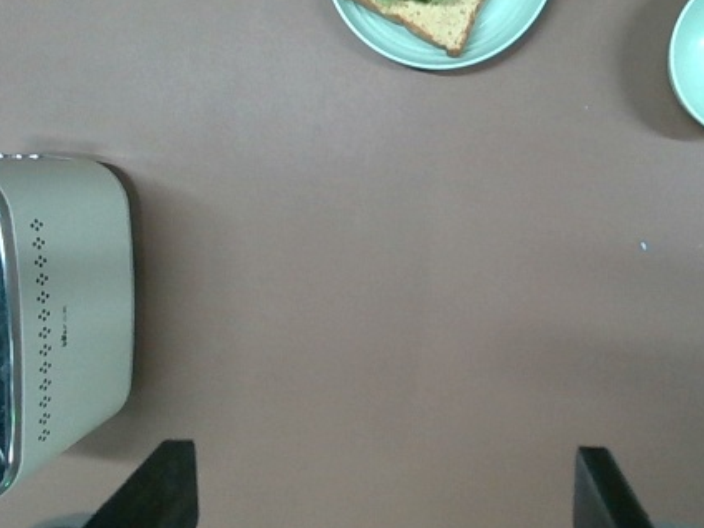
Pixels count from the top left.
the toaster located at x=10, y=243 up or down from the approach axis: up
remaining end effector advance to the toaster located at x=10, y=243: 0.274 meters
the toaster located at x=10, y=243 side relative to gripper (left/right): left
